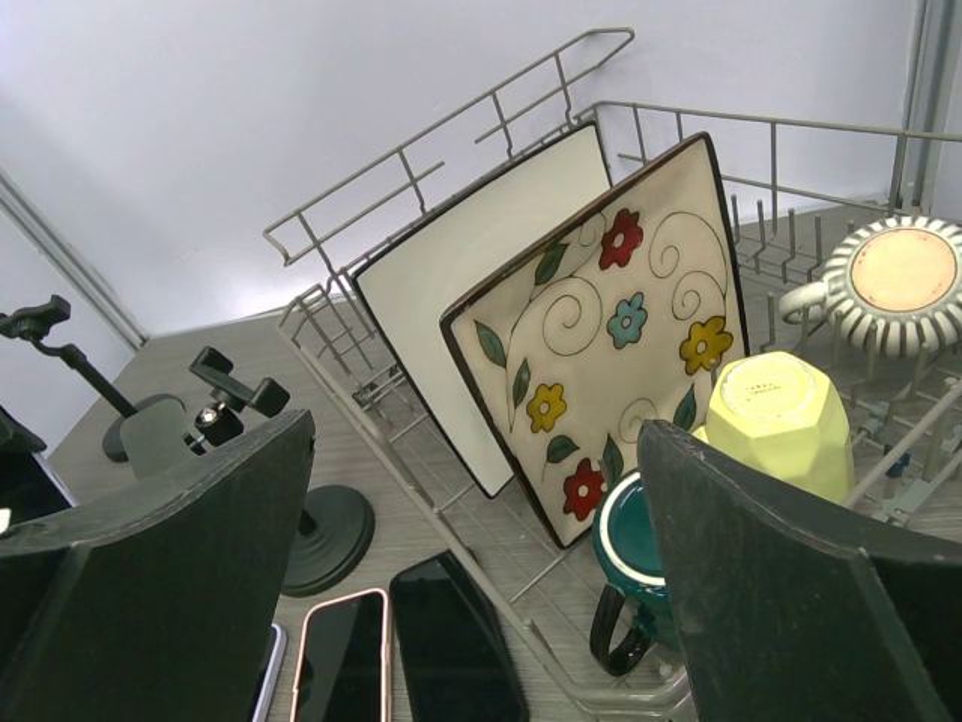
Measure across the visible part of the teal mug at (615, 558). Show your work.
Real size ~ 9.8 cm
Opposite edges: (602, 499), (638, 662)
Size in the image = sqrt((638 - 602)**2 + (662 - 499)**2) = 167 px
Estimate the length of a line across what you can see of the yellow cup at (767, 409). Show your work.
Real size ~ 7.7 cm
Opposite edges: (716, 386), (850, 446)
Size in the image = sqrt((850 - 716)**2 + (446 - 386)**2) = 147 px
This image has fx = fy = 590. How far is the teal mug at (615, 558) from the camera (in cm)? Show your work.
Distance = focal length * real size / size in the image = 590 * 9.8 / 167 = 34.6 cm
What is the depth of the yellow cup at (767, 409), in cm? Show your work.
Distance = focal length * real size / size in the image = 590 * 7.7 / 147 = 30.9 cm
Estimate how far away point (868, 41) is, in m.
0.598
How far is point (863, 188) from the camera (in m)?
0.698
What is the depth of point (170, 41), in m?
0.709
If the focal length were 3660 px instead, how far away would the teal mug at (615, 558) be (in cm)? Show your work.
Distance = focal length * real size / size in the image = 3660 * 9.8 / 167 = 214.8 cm
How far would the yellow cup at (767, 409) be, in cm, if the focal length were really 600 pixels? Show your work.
Distance = focal length * real size / size in the image = 600 * 7.7 / 147 = 31.4 cm
